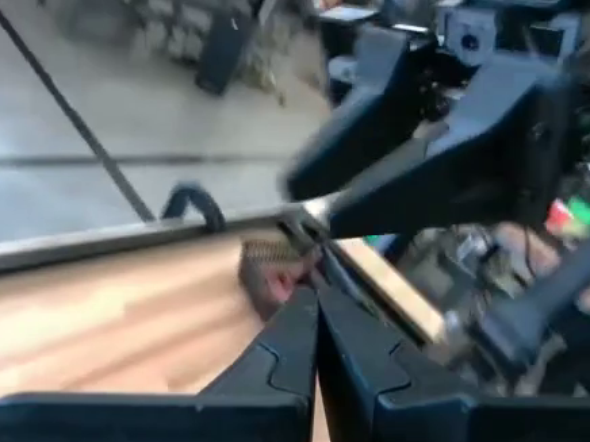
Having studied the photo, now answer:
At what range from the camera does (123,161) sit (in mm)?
2256

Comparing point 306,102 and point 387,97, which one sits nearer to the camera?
point 387,97

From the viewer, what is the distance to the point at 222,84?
142.66 inches

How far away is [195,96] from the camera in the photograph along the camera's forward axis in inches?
135.61

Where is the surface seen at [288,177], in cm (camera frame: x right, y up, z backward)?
(-0.2, 1.5, -15.7)

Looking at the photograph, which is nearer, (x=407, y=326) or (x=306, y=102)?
(x=407, y=326)

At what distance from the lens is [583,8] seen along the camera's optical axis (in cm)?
16.1

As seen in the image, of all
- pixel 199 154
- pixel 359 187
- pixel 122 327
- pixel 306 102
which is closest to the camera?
pixel 359 187

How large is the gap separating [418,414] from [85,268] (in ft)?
1.65

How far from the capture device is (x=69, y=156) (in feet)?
6.80

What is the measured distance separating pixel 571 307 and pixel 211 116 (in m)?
3.08

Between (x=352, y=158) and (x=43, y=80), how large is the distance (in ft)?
9.49

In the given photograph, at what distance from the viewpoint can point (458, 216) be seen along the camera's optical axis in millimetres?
150

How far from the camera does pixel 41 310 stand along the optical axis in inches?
16.43

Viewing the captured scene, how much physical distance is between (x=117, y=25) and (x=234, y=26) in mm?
930

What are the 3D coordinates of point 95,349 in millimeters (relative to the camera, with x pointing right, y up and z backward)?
(-194, -125, -413)

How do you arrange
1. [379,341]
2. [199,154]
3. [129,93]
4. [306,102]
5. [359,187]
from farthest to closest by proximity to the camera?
[306,102]
[129,93]
[199,154]
[359,187]
[379,341]

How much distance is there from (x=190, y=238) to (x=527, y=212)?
1.677 feet

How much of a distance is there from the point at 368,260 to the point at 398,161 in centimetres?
67.9

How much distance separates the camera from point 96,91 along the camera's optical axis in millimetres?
2723

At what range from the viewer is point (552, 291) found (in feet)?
1.63

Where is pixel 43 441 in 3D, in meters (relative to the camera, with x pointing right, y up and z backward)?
(-0.020, -0.018, -0.034)

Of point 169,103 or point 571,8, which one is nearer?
point 571,8
